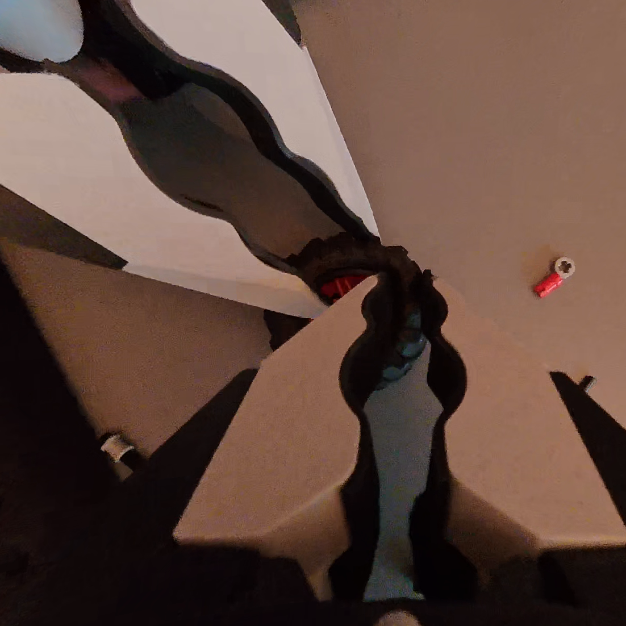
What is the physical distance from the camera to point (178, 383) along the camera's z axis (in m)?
0.185

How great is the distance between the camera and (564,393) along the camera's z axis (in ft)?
0.263

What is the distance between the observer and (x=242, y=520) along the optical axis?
68 mm

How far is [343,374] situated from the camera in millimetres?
93

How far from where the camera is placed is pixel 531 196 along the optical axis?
0.164 metres

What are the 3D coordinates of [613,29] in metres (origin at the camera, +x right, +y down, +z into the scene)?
(0.120, -0.114, 0.165)

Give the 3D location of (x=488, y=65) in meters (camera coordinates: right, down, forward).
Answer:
(0.071, -0.099, 0.174)

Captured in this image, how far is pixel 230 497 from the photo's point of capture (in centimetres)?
7.2

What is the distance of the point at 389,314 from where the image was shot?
131mm

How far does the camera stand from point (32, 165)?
0.107m

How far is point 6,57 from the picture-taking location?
0.389 ft

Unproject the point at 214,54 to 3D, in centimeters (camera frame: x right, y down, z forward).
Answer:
(-2.1, -6.0, 11.4)
